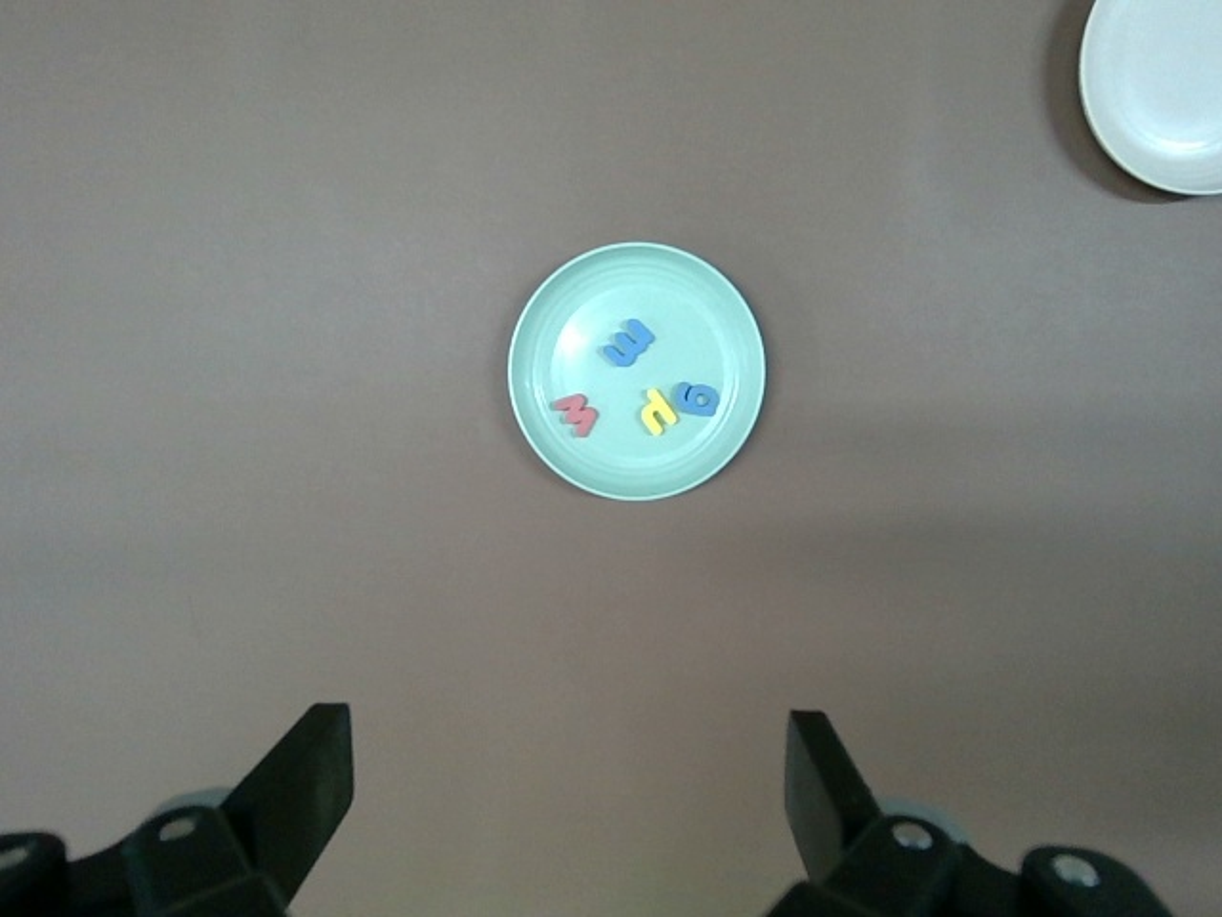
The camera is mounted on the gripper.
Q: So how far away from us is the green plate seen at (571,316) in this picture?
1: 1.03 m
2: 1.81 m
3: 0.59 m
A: 3
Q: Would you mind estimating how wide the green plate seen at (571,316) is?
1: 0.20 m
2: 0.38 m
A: 1
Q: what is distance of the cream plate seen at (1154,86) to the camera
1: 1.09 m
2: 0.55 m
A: 2
